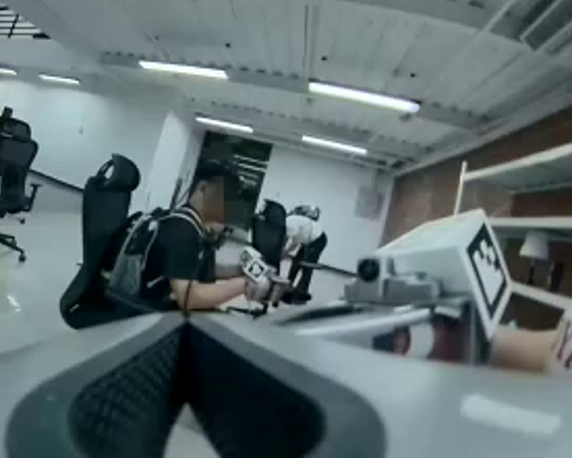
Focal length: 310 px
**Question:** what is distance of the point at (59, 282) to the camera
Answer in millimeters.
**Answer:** 2419 mm

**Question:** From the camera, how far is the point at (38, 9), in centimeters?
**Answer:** 243.3 cm

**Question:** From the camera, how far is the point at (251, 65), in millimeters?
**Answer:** 3836 mm

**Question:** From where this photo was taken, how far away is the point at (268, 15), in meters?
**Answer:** 2.599 m

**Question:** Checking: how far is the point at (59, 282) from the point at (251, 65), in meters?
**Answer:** 3.540 m

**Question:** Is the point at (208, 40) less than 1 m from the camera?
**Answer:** nope

